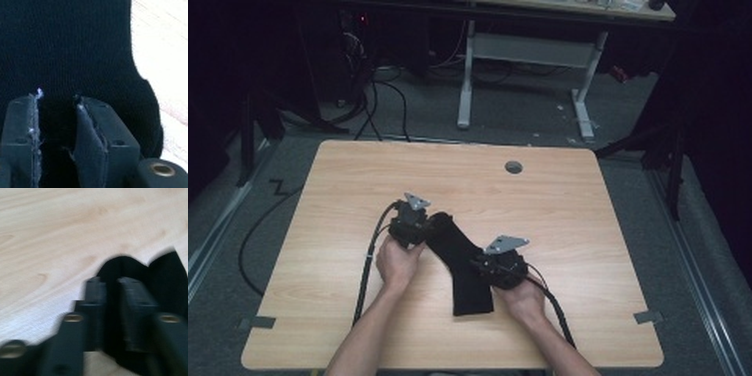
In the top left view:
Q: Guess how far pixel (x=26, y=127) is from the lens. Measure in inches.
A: 3.2 in from the camera.
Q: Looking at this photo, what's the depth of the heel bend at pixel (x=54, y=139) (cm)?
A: It's about 10.1 cm away.
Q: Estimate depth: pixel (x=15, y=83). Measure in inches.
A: 4.5 in.
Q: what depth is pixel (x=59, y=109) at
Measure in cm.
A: I'd say 10.8 cm.
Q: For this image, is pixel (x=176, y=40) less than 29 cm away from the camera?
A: Yes.
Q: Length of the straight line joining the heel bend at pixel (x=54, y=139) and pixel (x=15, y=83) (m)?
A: Straight line: 0.030 m.
